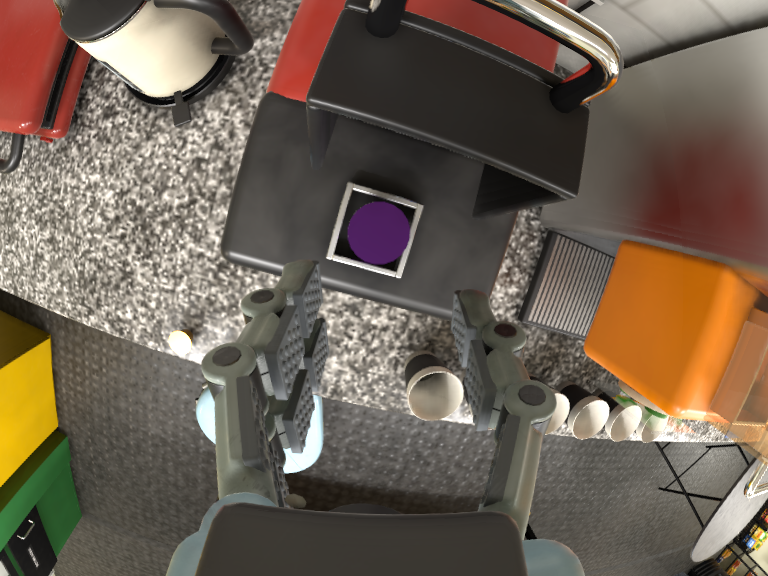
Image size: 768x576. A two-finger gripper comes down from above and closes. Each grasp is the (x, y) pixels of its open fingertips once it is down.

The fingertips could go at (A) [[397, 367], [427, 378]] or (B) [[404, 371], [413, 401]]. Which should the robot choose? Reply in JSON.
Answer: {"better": "A", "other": "blocked"}

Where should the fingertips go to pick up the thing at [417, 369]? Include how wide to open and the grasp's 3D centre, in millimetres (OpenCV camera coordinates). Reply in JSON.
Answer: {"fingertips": [[400, 372], [448, 364]], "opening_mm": 67, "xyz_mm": [55, 109, 505]}

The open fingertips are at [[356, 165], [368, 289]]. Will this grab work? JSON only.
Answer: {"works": true}

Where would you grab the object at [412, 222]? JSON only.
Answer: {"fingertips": [[319, 214], [426, 245]]}

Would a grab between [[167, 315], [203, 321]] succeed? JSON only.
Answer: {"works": false, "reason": "slips"}

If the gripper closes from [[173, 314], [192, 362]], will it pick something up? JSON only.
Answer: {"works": true}

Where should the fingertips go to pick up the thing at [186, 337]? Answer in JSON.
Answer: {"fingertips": [[172, 323], [198, 351]]}

